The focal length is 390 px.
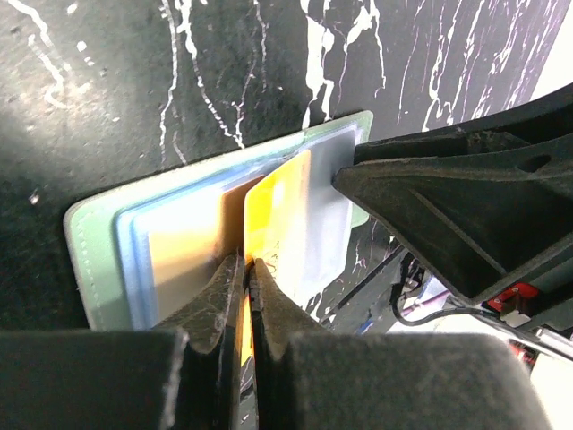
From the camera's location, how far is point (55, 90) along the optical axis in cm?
8.3

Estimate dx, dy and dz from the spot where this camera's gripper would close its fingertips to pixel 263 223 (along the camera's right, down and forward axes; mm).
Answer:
(7, -16, 4)

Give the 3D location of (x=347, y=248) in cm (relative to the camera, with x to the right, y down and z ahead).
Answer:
(4.0, 2.2, 26.1)

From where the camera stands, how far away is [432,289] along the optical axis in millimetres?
452

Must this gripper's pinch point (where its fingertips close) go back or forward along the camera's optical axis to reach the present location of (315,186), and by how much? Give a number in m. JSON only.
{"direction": "forward", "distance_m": 0.038}

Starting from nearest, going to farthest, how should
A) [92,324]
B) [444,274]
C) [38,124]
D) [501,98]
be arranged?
[38,124], [92,324], [444,274], [501,98]

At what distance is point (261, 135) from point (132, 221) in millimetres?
60

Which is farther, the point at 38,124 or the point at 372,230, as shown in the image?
the point at 372,230

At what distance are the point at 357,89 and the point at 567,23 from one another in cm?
52.1

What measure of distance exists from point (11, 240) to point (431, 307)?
452 millimetres

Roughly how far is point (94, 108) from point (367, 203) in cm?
12.7

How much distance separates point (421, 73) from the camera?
0.786 ft

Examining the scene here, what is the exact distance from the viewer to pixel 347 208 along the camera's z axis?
0.22 metres

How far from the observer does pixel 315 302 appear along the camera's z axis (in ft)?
0.84

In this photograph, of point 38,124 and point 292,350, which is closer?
point 292,350

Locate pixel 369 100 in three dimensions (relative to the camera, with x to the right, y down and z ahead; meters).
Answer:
(0.042, -0.058, 0.203)

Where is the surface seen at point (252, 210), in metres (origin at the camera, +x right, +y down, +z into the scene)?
(-0.013, -0.002, 0.143)

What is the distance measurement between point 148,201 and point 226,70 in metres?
0.05

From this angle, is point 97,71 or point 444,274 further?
point 444,274

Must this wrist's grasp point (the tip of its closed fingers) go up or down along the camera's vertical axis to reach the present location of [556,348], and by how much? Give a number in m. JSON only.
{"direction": "down", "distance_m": 0.200}

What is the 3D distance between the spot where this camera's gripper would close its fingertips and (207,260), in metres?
0.01

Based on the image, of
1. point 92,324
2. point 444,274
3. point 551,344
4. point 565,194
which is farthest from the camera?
point 551,344

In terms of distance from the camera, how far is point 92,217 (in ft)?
0.33

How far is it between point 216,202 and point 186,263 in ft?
0.08

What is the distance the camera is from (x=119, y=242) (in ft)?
0.36

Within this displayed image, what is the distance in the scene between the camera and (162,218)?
119mm

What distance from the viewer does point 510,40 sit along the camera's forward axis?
367 mm
